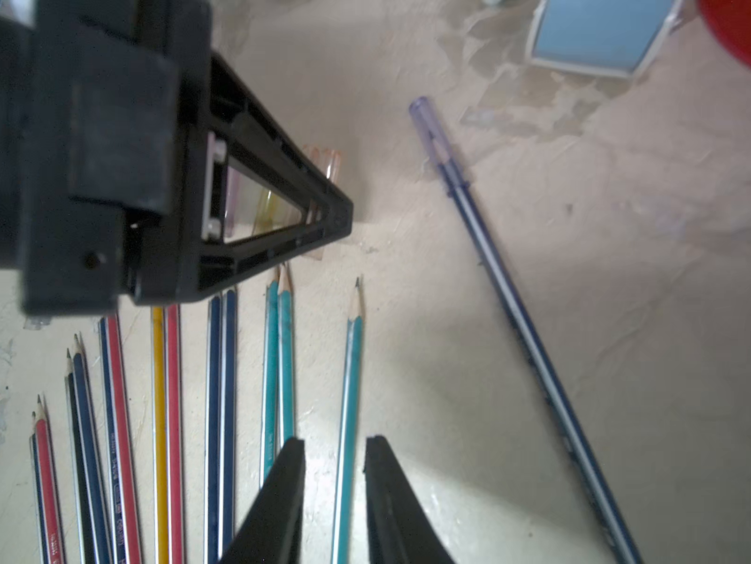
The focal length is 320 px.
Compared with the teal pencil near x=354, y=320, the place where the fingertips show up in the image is lower.
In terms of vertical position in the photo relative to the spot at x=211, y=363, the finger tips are further down.
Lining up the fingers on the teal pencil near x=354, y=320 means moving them 8 mm to the right and 3 mm up.
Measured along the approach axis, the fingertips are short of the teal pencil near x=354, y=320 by 66 mm.
